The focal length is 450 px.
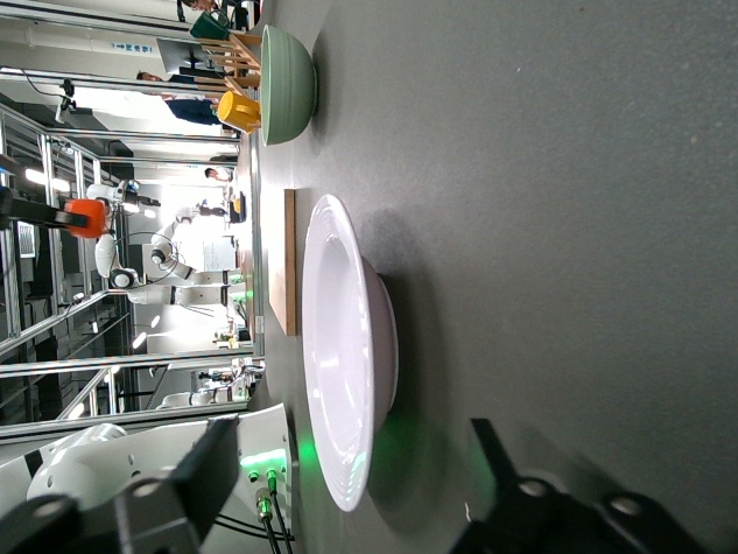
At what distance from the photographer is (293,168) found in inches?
27.96

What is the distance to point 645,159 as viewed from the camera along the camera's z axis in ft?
0.382

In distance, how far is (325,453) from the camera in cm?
35.8

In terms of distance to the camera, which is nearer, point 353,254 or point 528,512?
point 528,512

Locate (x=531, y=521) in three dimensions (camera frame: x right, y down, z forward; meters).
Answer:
(0.035, 0.053, 0.096)

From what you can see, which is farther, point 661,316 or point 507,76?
point 507,76

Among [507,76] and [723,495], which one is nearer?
[723,495]

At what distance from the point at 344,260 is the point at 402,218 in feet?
0.300

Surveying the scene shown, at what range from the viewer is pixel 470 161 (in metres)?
0.200

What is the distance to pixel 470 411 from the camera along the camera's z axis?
0.672 ft

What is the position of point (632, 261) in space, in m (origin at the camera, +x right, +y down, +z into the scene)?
(0.071, -0.004, 0.121)

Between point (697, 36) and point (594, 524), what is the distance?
11.4 centimetres

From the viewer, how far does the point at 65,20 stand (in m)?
1.242

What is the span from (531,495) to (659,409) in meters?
0.041

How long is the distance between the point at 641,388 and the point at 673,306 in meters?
0.024

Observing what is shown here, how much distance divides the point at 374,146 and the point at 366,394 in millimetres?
181

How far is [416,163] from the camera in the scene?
0.254m

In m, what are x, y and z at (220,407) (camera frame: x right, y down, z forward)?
(-0.479, 0.422, 1.456)

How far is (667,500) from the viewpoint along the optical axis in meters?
0.112

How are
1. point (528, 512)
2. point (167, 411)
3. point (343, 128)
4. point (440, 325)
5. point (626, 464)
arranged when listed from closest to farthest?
point (528, 512) < point (626, 464) < point (440, 325) < point (343, 128) < point (167, 411)

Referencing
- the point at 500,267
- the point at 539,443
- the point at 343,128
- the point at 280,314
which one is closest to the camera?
the point at 539,443

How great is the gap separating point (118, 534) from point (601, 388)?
13.0 centimetres

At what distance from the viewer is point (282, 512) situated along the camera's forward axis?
797 mm
